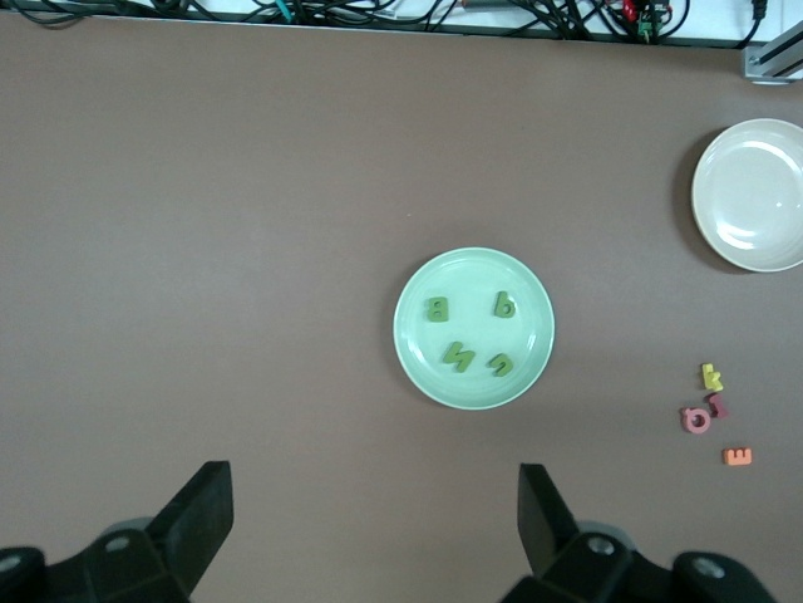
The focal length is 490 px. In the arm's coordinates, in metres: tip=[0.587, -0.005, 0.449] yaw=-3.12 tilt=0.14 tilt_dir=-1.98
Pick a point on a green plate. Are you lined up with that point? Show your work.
Green plate: at (420, 364)
Spot straight below the gripper: (377, 371)
Gap right in the picture ≈ 0.055 m
Gap up in the picture ≈ 0.008 m
Picture right, in the arm's axes = (cos(yaw), sin(yaw)) = (cos(-3.12), sin(-3.12)) = (-1.000, -0.022)
Picture up, in the arm's axes = (-sin(yaw), cos(yaw)) = (0.022, -1.000)
Move = gap right × picture right + gap up × picture up = 0.055 × (-1.000, -0.022) + 0.008 × (0.022, -1.000) = (-0.055, -0.009) m
Goal = tip + move = (0.587, -0.005) + (-0.055, -0.009) = (0.532, -0.014) m
Distance to move = √((-0.055)² + (-0.009)²) = 0.056 m
Lined up (within 0.02 m)? 0.056 ≥ 0.02, so no
